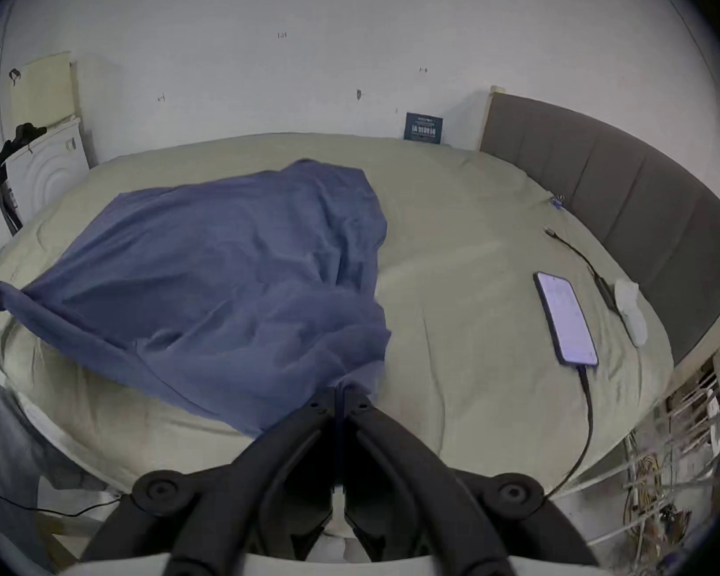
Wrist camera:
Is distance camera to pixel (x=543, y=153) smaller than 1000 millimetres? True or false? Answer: True
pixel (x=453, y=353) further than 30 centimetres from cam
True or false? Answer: False
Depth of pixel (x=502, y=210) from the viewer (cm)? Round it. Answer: Looks like 46 centimetres.
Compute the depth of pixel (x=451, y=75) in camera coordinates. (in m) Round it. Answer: The camera is 0.80 metres from pixel (x=451, y=75).
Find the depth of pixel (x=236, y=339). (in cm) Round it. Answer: Roughly 19 centimetres.
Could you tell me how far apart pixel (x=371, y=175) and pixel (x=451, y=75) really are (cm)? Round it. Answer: About 83 centimetres apart.
